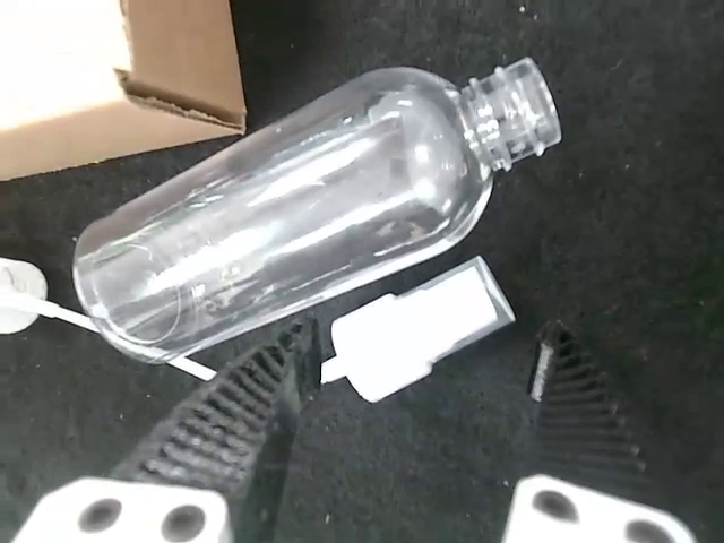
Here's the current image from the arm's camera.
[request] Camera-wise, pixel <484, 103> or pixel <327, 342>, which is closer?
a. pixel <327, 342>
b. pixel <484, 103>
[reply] b. pixel <484, 103>
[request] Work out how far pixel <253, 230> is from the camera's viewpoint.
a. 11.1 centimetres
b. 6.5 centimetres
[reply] a. 11.1 centimetres
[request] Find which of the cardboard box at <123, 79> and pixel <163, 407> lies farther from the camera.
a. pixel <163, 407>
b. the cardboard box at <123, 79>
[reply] a. pixel <163, 407>
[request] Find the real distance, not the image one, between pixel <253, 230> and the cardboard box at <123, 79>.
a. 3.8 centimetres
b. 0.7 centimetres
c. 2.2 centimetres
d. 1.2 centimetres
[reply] a. 3.8 centimetres
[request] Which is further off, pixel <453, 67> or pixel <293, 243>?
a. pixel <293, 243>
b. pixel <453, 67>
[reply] b. pixel <453, 67>
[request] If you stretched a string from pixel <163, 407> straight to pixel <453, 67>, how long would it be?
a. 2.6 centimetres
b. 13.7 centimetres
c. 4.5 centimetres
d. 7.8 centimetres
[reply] b. 13.7 centimetres
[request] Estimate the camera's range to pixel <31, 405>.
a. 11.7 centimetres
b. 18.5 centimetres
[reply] b. 18.5 centimetres
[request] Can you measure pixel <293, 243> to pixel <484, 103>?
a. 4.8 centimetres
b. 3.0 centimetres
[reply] a. 4.8 centimetres
